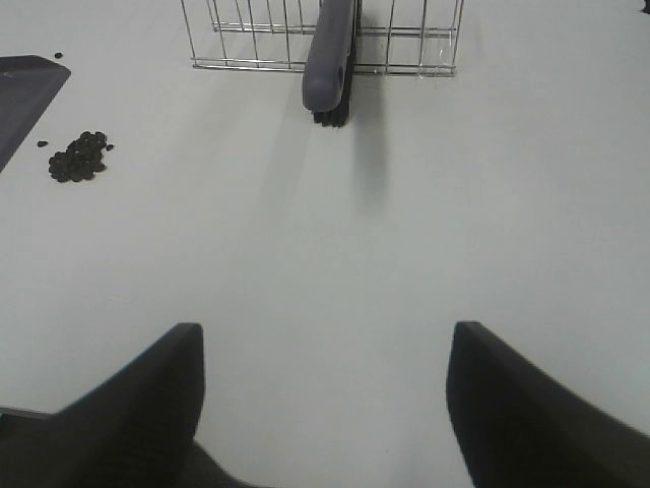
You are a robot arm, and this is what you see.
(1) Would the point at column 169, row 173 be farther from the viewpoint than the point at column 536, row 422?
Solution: yes
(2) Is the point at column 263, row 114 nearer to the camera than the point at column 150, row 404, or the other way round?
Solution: the point at column 150, row 404
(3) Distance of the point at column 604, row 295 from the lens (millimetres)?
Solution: 384 mm
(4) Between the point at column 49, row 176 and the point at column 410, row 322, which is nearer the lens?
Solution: the point at column 410, row 322
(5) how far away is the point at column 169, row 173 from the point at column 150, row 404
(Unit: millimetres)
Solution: 421 mm
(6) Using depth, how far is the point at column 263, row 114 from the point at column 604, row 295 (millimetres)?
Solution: 355 mm
